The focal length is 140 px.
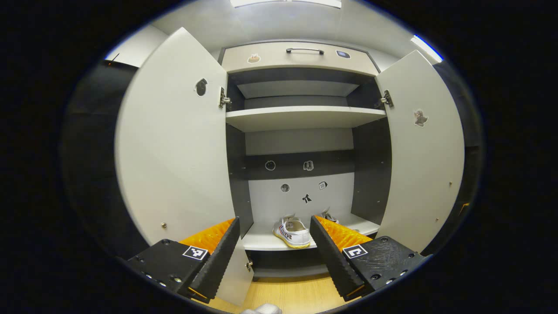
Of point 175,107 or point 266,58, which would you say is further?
point 266,58

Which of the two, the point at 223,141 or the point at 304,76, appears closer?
the point at 223,141

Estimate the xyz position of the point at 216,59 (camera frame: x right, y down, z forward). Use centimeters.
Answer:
(-18.5, -34.0, 28.8)

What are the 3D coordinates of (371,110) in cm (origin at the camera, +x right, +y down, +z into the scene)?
(25.9, -15.1, 30.1)

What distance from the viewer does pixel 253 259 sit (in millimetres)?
426

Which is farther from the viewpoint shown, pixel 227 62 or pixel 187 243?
pixel 227 62

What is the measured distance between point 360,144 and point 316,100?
290 millimetres

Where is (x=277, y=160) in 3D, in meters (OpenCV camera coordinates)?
(-0.004, 0.010, 0.584)

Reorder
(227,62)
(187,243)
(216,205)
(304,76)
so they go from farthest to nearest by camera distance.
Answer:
(304,76)
(227,62)
(216,205)
(187,243)

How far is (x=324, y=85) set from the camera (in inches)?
16.86

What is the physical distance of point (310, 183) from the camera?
58.7 cm

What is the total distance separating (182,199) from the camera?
14.9 cm

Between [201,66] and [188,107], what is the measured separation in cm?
10.9

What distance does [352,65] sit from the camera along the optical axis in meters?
0.29

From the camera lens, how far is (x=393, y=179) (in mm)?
295

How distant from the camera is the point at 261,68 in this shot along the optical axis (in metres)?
0.30

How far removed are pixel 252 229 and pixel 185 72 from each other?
62.1 cm

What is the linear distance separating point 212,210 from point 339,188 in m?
0.55

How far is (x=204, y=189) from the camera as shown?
0.21 metres

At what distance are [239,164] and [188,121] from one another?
32.1 centimetres

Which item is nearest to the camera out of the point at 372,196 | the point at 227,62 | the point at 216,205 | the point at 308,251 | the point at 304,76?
the point at 216,205

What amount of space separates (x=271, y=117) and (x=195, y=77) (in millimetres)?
237

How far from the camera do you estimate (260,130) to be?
567 mm
